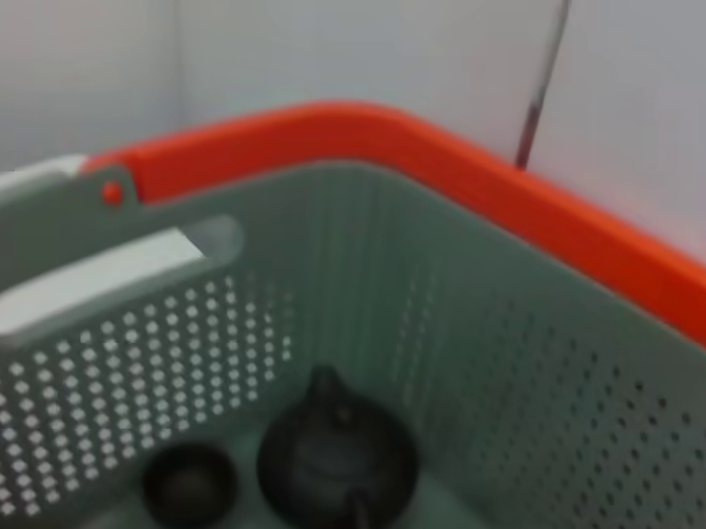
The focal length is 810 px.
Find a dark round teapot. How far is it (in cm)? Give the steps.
Location: (336, 458)
Edges: (276, 422), (396, 516)
Apparent size = sqrt((396 - 276)^2 + (516 - 422)^2) = 152 px
Real size ≈ 7.5 cm
Depth = focal length * real size / apparent size = 810 * 7.5 / 152 = 40.0 cm
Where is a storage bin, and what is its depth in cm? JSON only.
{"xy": [557, 355], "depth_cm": 33.3}
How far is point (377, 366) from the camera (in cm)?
42.6
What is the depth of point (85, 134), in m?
0.704
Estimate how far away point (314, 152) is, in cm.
35.1
